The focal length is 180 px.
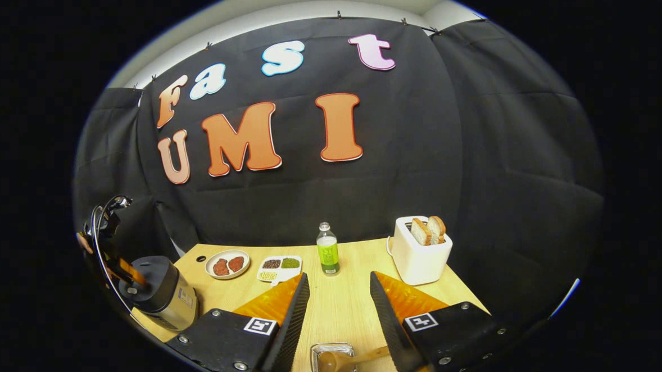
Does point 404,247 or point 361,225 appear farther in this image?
point 361,225

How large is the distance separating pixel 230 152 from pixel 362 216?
0.649 metres

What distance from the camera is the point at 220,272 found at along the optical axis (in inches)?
20.60

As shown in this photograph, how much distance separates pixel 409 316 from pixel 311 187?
67.3cm

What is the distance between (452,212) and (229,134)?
44.00 inches

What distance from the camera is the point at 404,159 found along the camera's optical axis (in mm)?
698

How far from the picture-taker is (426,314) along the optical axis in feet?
0.197

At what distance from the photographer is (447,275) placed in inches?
16.53

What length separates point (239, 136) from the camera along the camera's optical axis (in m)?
0.660

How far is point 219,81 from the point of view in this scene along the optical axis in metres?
0.579

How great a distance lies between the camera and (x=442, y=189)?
72.5 centimetres

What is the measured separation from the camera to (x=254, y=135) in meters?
0.663

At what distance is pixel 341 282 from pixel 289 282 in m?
0.454

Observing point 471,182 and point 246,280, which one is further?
point 471,182

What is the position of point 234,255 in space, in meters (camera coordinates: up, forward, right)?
(-0.339, 0.651, -0.426)

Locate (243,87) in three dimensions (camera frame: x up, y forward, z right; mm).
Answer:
(486, 604, -379)

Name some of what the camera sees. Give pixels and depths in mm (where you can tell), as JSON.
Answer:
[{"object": "light wooden table", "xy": [338, 314], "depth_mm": 352}, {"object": "cooker", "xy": [156, 289]}, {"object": "green bottle", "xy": [327, 250], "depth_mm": 503}, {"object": "wooden spoon", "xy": [344, 359]}, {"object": "metal chopstick holder", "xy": [316, 353]}]

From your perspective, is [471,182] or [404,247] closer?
[404,247]
